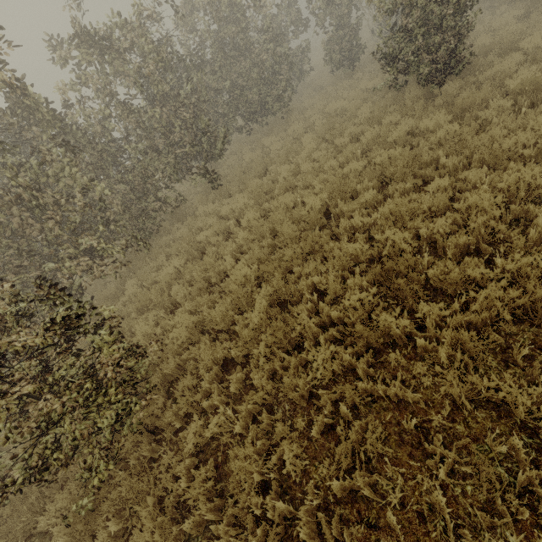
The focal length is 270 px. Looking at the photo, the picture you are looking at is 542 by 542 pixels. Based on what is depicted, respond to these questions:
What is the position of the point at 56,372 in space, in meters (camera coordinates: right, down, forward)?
(-2.87, 1.35, 3.62)

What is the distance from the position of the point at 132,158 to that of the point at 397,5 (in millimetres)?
8985

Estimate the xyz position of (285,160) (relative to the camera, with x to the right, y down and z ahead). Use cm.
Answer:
(54, -405, 993)

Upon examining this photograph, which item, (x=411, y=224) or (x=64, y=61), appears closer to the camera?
(x=411, y=224)

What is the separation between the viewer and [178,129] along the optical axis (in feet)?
30.6

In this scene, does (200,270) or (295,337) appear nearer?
(295,337)

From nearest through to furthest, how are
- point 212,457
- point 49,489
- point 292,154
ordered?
point 212,457
point 49,489
point 292,154

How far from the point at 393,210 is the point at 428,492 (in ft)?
14.6

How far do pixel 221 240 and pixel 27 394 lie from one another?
17.9 ft

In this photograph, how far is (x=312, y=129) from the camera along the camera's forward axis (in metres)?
11.8

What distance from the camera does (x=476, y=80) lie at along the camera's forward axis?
26.5 ft

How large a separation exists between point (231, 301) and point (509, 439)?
187 inches

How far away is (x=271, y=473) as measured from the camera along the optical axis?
10.6ft

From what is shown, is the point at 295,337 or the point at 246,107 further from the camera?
the point at 246,107

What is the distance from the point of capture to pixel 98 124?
7.73 meters

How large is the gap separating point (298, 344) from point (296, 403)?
0.98 meters

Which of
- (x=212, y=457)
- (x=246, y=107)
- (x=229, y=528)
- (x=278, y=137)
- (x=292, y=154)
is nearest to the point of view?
(x=229, y=528)

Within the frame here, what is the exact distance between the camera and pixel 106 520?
375 cm

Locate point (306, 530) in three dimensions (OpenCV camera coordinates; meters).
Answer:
(0.37, 2.65, 2.77)

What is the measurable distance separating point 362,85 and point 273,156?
5.31m

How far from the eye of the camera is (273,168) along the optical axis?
32.7 ft

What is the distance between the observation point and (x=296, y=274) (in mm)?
5641
